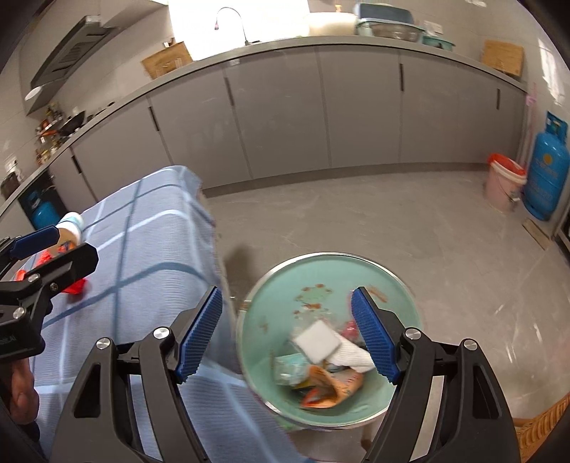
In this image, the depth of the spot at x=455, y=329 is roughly 48.4 cm.
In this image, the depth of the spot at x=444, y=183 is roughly 100.9 cm.
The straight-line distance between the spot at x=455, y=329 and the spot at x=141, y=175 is 166.8 cm.
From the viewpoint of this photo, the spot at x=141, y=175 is 109.4 cm away.
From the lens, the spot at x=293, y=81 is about 80.9 cm away.
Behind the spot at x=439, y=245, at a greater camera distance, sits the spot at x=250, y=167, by 38.2 cm.
